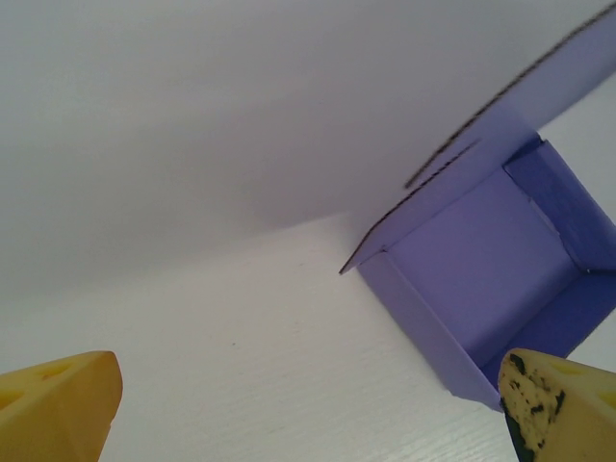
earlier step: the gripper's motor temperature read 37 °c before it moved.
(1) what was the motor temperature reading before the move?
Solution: it read 37 °c.
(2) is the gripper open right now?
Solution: yes, the two fingers are spread apart.
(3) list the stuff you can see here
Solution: two yellow gripper fingers, a purple-blue open box, a thin pale panel, a pale surface
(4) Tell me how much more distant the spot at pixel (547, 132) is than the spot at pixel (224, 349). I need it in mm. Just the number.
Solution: 82
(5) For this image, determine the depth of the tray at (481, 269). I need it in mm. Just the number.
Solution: 263
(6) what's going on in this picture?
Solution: a gripper with yellow fingers is over a pale surface, with an open purple-blue box on the right and a thin pale panel standing up beside it.
